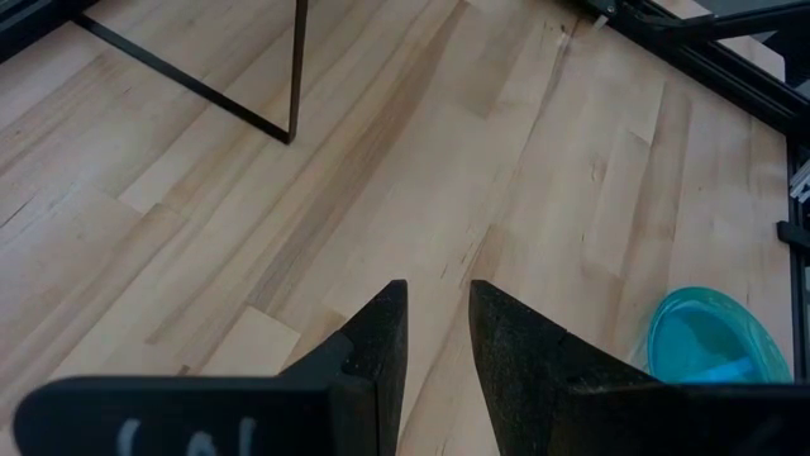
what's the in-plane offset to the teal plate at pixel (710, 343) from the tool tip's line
Right by 274 millimetres / down by 174 millimetres

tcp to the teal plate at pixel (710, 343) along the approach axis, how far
228 millimetres

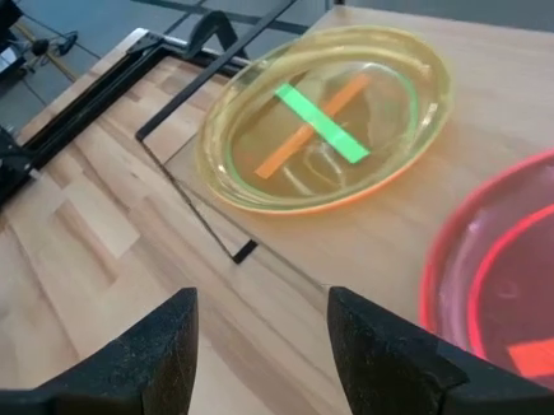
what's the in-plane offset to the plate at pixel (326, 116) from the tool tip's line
Right by 51 millimetres / up by 33 millimetres

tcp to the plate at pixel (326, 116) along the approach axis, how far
176 millimetres

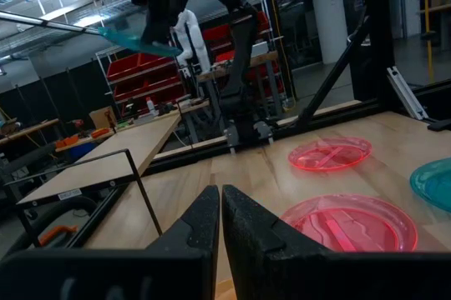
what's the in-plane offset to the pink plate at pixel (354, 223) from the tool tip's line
Right by 194 millimetres / down by 154 millimetres

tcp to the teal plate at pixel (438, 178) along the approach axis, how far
247 millimetres

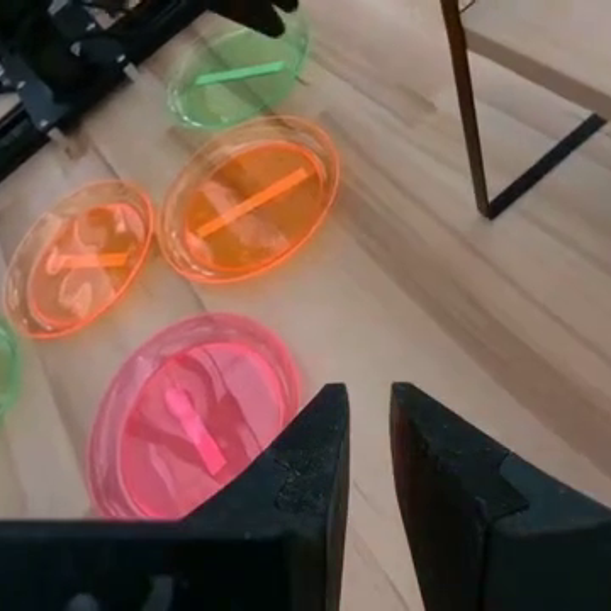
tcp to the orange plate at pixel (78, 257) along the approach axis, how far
378 millimetres

